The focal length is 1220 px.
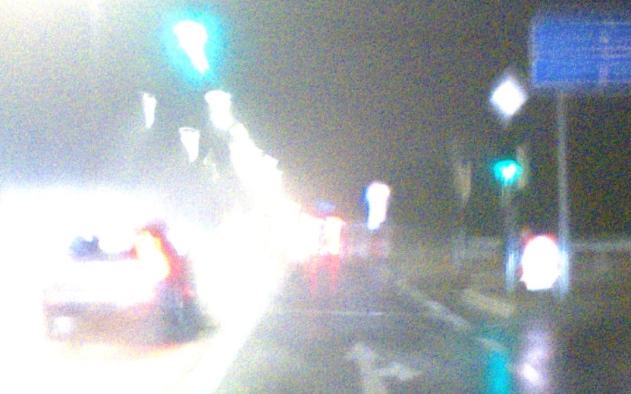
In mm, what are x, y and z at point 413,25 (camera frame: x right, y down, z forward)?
(2137, -3543, 26617)

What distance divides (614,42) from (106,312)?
13526 millimetres

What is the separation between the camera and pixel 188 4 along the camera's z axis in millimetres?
26142

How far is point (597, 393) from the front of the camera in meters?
10.7

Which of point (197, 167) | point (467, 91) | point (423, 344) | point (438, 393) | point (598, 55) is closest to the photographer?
point (197, 167)

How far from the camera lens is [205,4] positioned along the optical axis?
2619cm

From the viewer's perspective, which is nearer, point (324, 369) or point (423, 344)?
point (324, 369)

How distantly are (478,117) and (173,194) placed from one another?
61.4ft

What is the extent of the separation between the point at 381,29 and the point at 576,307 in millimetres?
8345

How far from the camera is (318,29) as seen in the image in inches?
1056

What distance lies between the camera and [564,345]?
903 inches

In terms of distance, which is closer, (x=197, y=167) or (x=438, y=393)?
(x=197, y=167)

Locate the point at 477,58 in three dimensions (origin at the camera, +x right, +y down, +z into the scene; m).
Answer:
(3.53, -2.87, 26.64)

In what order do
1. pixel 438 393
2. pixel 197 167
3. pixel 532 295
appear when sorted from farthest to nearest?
pixel 532 295 → pixel 438 393 → pixel 197 167

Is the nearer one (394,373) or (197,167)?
(197,167)

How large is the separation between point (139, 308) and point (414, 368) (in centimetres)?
454

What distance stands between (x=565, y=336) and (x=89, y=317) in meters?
10.5

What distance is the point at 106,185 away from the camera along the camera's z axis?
49.7 metres

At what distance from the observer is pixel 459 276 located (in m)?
23.4

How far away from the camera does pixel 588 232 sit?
75.7 feet

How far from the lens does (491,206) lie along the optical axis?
23.3 m

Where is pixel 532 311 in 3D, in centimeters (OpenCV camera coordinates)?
(412, 209, 2315)

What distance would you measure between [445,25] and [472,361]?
14.9 metres
